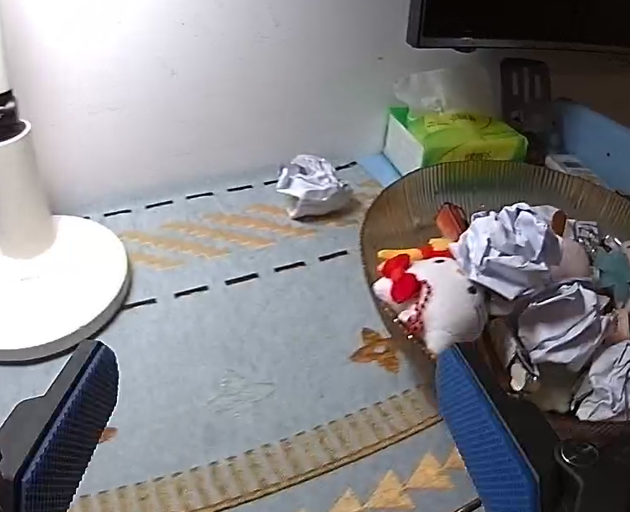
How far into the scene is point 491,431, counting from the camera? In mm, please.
85 millimetres
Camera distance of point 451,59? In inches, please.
21.1 inches
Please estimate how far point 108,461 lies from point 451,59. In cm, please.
51.3 centimetres
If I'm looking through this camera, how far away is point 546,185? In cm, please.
41.6 centimetres
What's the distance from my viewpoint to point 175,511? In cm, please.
23.6 centimetres
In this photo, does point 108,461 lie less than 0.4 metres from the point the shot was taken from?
yes
